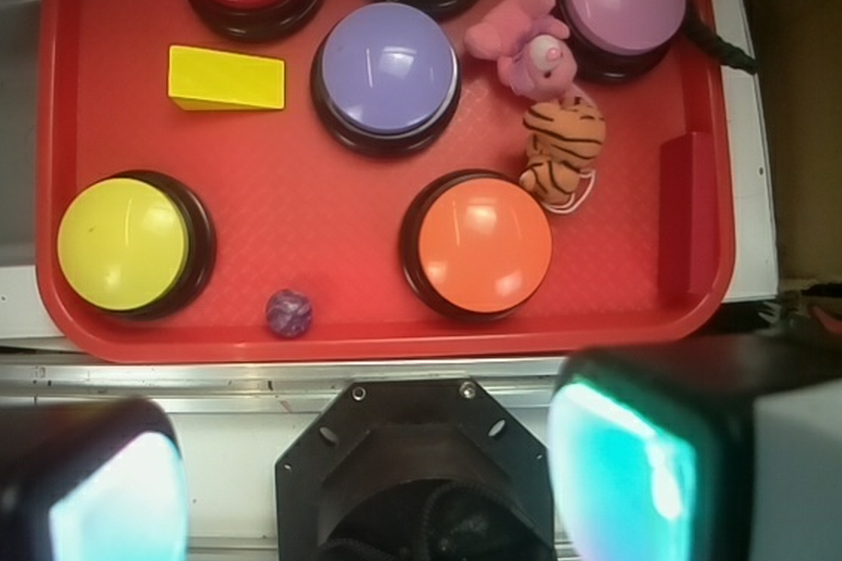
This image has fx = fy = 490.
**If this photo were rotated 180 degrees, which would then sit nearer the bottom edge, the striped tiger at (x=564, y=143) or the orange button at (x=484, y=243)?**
the striped tiger

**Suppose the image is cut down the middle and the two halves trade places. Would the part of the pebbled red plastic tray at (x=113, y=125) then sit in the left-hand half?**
no

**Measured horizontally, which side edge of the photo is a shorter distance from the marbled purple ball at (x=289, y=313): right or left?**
left

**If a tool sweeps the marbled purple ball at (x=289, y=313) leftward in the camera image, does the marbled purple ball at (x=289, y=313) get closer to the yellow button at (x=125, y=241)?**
yes

